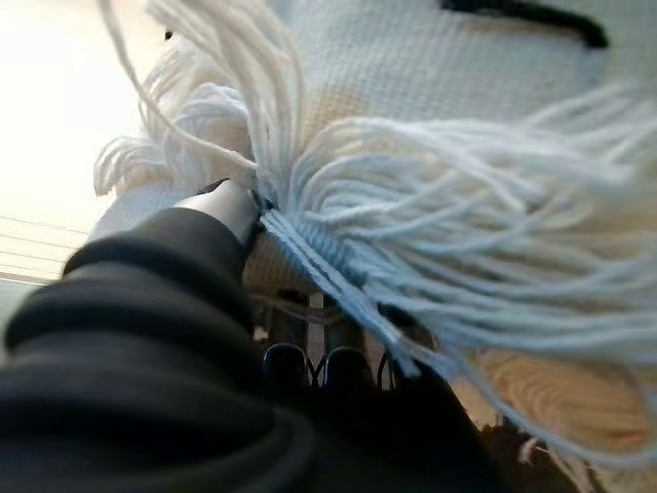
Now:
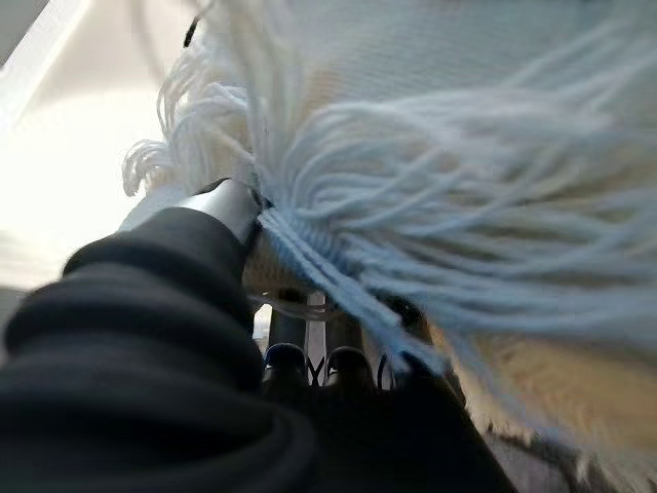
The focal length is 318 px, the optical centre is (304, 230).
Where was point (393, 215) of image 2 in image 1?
moved
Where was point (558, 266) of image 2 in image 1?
moved
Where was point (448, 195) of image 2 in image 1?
moved
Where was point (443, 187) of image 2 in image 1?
moved
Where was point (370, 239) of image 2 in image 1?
moved
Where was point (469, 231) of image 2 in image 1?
moved
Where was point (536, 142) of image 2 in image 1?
moved
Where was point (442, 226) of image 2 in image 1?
moved
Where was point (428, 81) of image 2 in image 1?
moved
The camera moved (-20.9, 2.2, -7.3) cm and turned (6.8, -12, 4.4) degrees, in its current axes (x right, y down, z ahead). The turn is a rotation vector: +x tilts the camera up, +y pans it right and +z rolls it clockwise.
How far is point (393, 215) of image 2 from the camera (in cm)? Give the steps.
Match in image 1: it moved, so can't triangulate
Depth by eye ≈ 8.6 cm
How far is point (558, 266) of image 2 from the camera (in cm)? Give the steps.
Match in image 1: it moved, so can't triangulate
Depth by eye ≈ 7.2 cm
